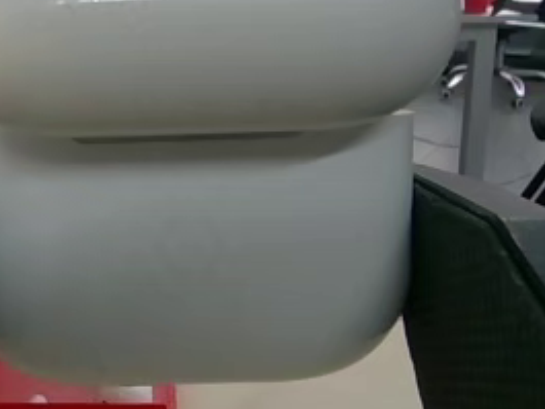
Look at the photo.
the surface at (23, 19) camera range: 73 mm
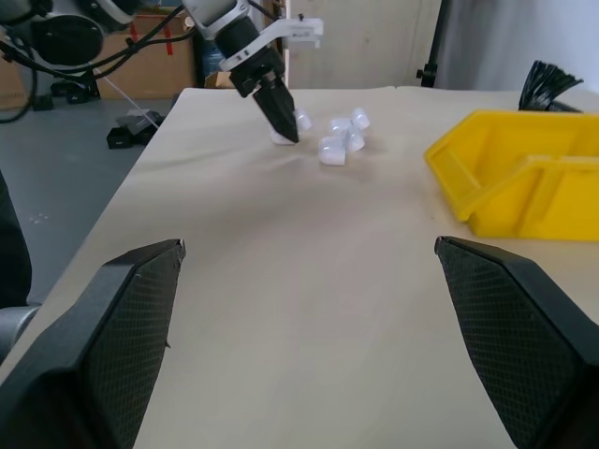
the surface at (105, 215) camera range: 332 mm
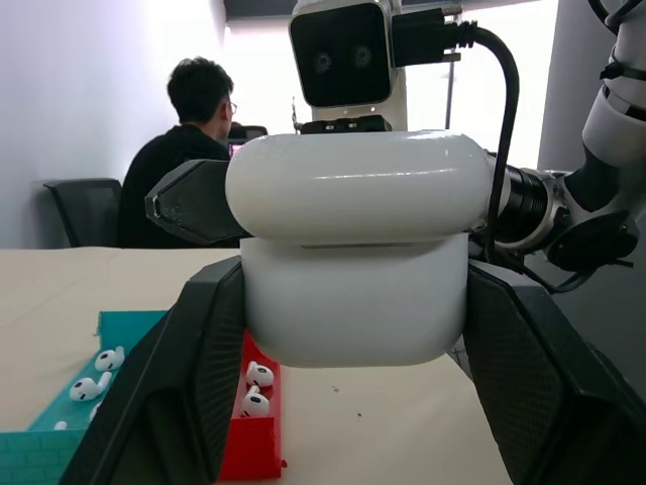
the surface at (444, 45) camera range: 154 mm
